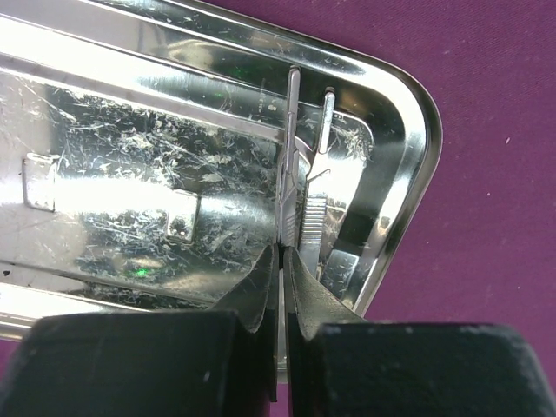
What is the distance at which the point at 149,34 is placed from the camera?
0.116 m

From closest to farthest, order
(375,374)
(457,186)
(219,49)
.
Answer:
(375,374) → (219,49) → (457,186)

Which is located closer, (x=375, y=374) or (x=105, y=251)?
(x=375, y=374)

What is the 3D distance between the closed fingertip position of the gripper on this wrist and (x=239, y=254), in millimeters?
21

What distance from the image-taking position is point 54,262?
0.156 metres

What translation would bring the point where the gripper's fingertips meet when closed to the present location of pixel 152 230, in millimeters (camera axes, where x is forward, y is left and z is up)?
(1, 57, 11)

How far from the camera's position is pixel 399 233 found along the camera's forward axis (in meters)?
0.152

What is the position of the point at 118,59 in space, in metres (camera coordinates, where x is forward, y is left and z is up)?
(0.119, 0.059, 0.054)

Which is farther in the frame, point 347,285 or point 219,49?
point 347,285

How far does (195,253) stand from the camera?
15.6 cm

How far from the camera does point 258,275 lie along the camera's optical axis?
10.8cm

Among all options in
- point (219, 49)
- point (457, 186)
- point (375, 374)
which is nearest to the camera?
point (375, 374)

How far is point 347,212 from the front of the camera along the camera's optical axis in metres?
0.148

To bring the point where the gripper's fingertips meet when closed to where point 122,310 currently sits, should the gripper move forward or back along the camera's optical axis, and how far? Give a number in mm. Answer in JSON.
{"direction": "forward", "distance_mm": 19}

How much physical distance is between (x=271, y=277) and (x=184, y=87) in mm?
76

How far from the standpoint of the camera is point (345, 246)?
15.5 centimetres

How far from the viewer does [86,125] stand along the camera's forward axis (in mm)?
129

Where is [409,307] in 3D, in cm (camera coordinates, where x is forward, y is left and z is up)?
(17.5, -6.4, -4.8)

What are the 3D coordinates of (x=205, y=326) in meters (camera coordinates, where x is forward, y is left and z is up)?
(0.034, 0.008, -0.011)

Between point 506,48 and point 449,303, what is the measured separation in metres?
0.119

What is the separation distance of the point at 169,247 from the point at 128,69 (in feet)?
0.245

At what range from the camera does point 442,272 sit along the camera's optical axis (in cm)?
16.6

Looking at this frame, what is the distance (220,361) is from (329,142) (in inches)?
4.45

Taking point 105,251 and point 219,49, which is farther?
point 105,251

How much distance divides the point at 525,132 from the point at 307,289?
11.4 centimetres

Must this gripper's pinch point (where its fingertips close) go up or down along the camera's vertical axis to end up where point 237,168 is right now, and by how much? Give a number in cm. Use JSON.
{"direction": "up", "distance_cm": 3.6}

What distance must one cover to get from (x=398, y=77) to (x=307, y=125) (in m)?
0.038
